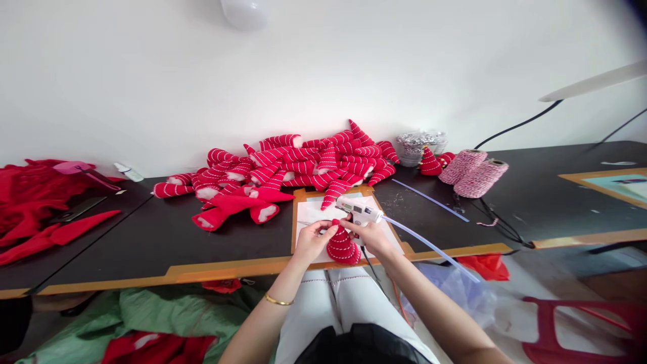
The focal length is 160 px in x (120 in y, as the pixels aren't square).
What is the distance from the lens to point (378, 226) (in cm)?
34.7

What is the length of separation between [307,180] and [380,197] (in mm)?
295

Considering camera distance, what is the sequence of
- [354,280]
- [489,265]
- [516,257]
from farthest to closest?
[516,257]
[489,265]
[354,280]

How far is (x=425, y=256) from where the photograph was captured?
399 millimetres

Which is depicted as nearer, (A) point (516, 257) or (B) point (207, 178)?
(B) point (207, 178)

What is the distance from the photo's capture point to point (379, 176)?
25.83 inches

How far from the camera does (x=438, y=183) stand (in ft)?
2.20

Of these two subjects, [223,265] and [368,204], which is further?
[368,204]

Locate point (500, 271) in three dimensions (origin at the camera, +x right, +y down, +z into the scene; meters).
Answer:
(0.697, 0.475, 0.634)

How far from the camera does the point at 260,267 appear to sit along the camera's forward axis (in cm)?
39.6

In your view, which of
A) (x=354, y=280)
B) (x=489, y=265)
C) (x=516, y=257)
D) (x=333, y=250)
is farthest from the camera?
(x=516, y=257)

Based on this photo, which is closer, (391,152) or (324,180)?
(324,180)

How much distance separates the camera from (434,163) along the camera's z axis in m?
0.66

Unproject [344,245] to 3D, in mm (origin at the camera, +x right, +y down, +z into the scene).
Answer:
(46, 195, 370)

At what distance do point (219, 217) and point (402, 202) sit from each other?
23.93 inches

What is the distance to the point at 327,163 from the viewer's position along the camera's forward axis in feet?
1.96

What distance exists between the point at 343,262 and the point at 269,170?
1.534 ft

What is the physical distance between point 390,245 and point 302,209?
325mm

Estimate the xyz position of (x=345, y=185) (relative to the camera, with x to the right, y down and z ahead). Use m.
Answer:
(0.074, 0.014, 0.590)

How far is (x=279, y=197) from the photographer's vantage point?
0.56 metres

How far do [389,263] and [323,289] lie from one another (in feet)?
1.13

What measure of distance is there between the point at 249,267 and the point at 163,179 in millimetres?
899

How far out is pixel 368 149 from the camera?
62.2cm
